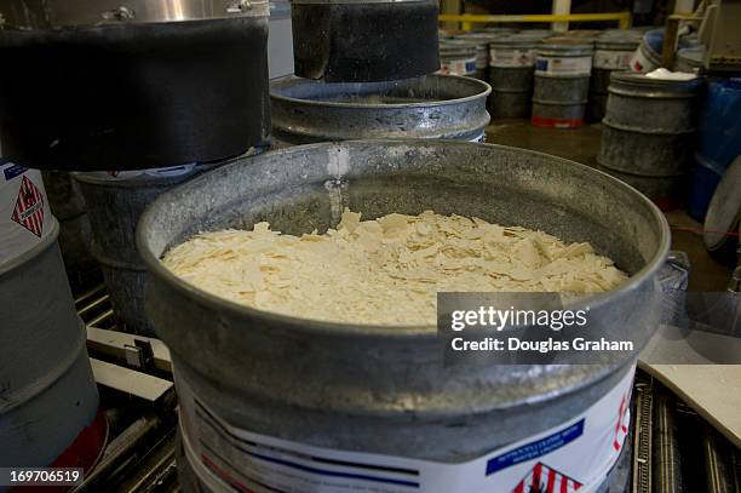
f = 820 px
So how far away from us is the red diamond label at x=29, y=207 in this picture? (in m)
1.984 meters
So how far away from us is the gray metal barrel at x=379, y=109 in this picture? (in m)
2.214 meters
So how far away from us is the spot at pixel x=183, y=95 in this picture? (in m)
1.586 meters
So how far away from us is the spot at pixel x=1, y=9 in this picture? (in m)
1.492 meters
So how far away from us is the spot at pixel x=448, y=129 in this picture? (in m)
2.295 meters
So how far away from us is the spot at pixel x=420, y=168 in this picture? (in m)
1.961 meters
